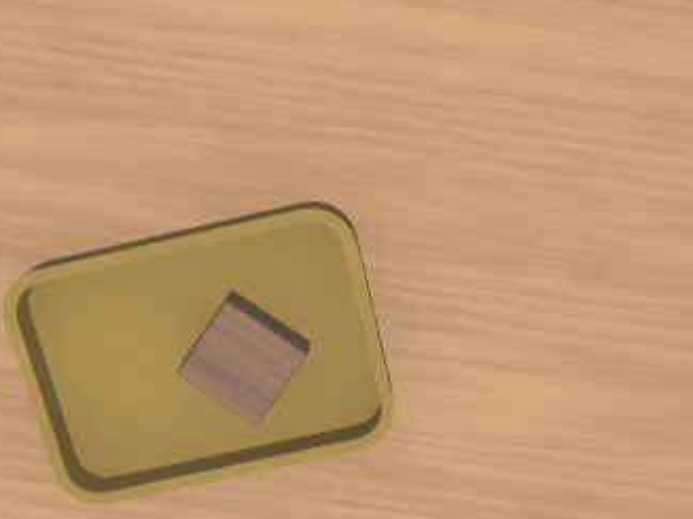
> What distance separates the block at (244, 359) from the camera?
around 36.4 cm
> Let me know the depth of the tray at (149, 318).
around 38.0 cm
> Camera distance of the spot at (295, 331)?
around 38.1 cm
> If I'm looking through this camera, how far away is the spot at (615, 327)?
around 38.3 cm
> I need to know if the spot at (638, 354) is closer than 96 cm to the camera. (Y/N)
Y
> Could you estimate how far the spot at (615, 236) is from the camera?
around 37.6 cm
> Find the depth of the spot at (651, 37).
around 36.1 cm
> Quick one: depth of the spot at (636, 433)?
around 39.2 cm
